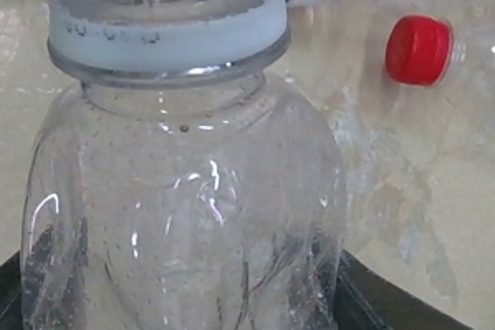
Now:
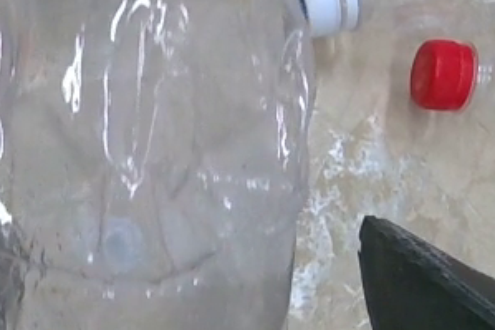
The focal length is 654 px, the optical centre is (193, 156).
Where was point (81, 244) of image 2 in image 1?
moved
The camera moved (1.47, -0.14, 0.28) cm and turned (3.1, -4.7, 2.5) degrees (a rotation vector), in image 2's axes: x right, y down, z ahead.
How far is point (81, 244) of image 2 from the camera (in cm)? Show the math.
Same point in image 1: it moved, so can't triangulate
Depth ≈ 8.3 cm
